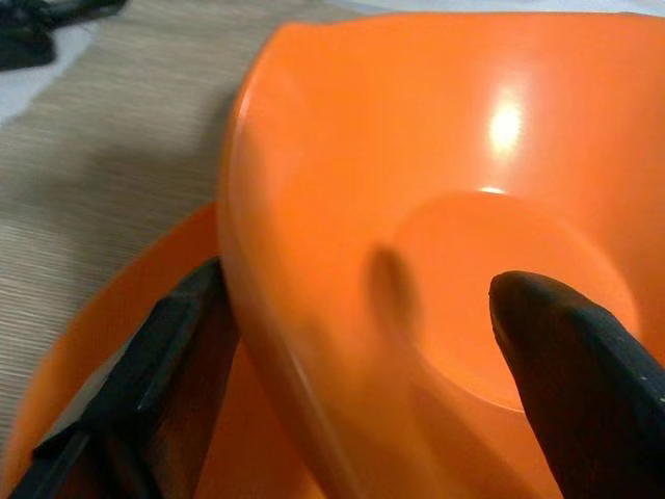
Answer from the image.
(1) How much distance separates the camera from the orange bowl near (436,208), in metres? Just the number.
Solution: 0.167
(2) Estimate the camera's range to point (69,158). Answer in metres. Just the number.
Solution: 0.192
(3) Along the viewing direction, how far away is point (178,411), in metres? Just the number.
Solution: 0.065
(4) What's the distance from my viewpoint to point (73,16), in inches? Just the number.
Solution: 10.1
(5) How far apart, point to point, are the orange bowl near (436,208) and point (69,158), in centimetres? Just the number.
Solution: 16.6
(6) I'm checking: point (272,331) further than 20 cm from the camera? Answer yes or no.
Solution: No
